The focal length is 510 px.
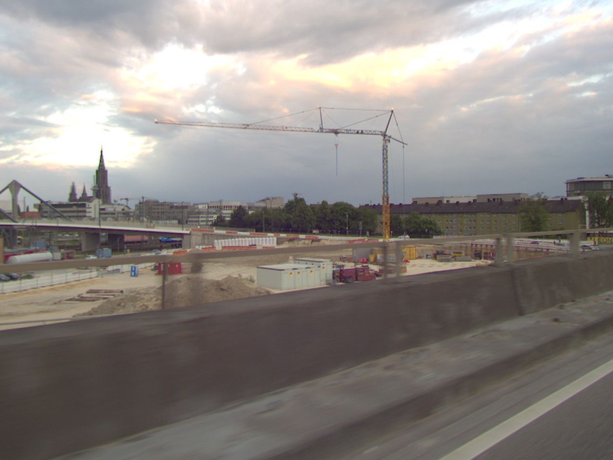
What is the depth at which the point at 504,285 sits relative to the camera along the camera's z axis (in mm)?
6264

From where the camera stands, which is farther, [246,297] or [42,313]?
[42,313]

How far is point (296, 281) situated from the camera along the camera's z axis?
73.0 metres

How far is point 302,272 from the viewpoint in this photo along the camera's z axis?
73.7 meters

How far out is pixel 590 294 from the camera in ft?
26.3

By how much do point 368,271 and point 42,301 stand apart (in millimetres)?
49379

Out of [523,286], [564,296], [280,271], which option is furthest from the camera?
[280,271]

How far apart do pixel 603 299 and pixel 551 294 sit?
112 cm

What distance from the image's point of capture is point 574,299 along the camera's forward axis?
24.7 feet

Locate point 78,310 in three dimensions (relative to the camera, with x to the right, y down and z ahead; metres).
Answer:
(-26.84, 9.18, 58.31)

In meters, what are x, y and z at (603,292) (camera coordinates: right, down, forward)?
(4.47, 0.91, 8.15)

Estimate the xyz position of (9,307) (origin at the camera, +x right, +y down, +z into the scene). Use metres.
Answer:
(-41.31, 10.45, 68.22)

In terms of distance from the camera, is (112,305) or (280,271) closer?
(112,305)

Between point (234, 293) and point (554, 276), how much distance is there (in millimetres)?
42652

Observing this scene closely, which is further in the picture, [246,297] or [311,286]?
[311,286]

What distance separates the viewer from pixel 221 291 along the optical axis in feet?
159

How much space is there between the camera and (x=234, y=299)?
47971 millimetres

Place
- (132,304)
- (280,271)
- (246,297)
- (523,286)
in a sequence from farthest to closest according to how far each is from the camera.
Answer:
(280,271)
(246,297)
(132,304)
(523,286)

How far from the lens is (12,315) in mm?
55117

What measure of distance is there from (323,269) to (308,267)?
10.1 ft

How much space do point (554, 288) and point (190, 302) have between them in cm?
4226

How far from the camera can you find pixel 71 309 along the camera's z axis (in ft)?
195

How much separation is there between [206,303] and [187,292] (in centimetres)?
237
